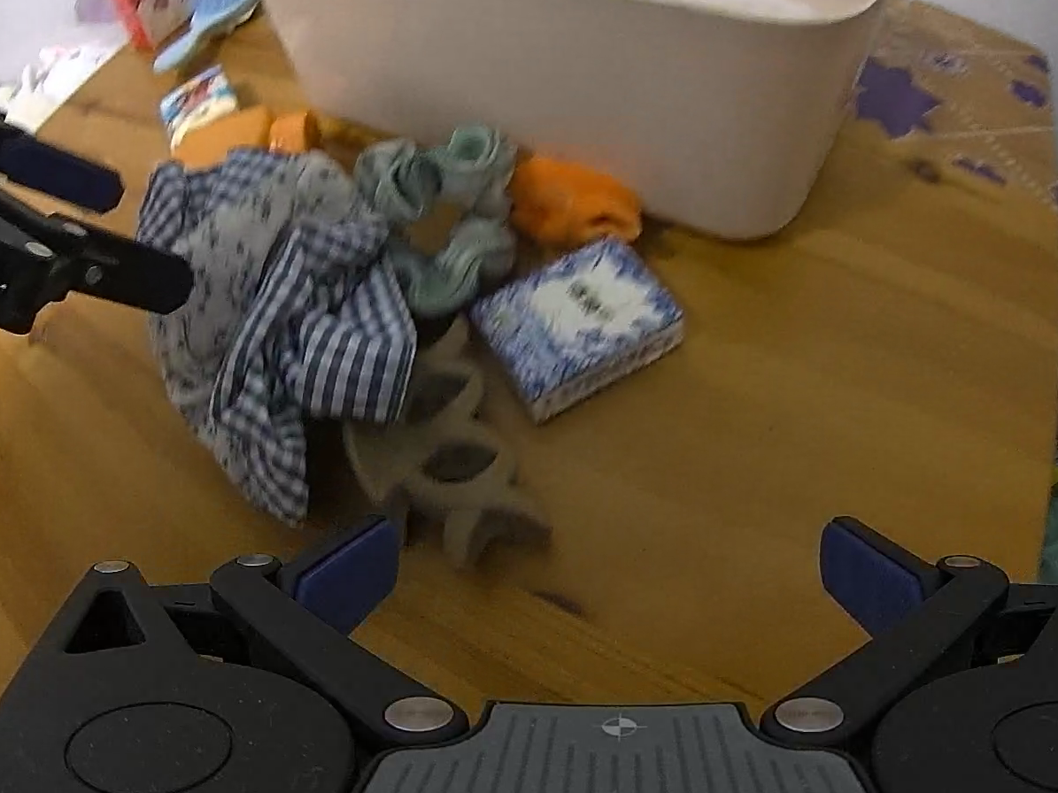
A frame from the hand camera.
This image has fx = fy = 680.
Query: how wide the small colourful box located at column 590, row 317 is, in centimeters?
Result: Maybe 6.1 cm.
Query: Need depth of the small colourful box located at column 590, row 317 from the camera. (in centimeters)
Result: 22.9 cm from the camera.
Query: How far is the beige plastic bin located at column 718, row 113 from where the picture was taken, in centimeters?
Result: 20.6 cm or so.
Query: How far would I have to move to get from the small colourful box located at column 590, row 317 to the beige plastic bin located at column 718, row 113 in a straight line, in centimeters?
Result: About 8.1 cm, straight-line.
